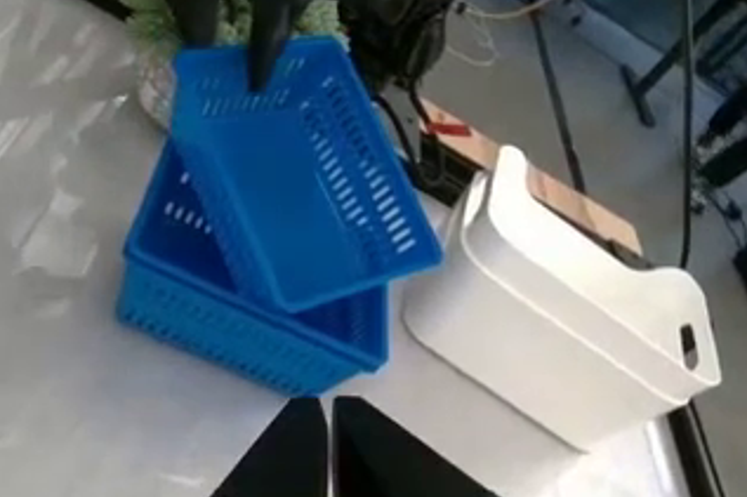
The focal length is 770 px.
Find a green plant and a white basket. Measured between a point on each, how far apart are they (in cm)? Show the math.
Green plant: at (151, 22), depth ≈ 49.2 cm
White basket: at (576, 333), depth ≈ 48.7 cm
Difference in the image plane ≈ 33.6 cm
Depth difference = 49.2 − 48.7 = 0.5 cm
Total distance = √(difference in the image plane² + depth difference²) = √(33.6² + 0.5²) = 33.6 cm
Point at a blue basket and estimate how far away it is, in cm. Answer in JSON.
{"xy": [309, 199], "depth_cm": 47.1}
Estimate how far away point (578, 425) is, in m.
0.535
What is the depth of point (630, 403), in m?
0.511
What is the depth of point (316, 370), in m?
0.424
